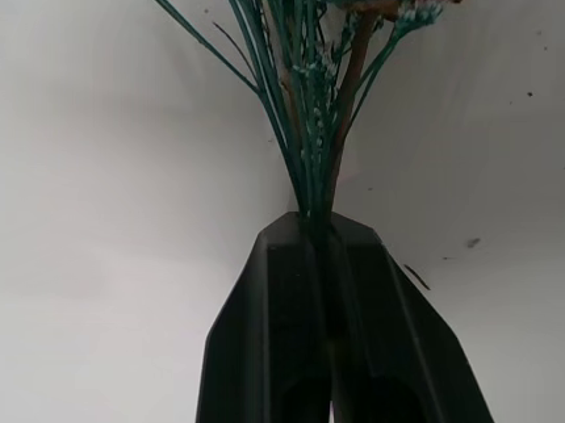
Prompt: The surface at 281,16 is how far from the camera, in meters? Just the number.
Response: 0.086

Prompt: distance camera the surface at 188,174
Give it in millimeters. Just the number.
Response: 110

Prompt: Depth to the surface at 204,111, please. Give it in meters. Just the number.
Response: 0.107

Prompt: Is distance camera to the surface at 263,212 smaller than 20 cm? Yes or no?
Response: yes

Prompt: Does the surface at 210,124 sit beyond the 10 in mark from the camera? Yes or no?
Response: no

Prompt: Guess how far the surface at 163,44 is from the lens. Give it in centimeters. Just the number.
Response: 10.3

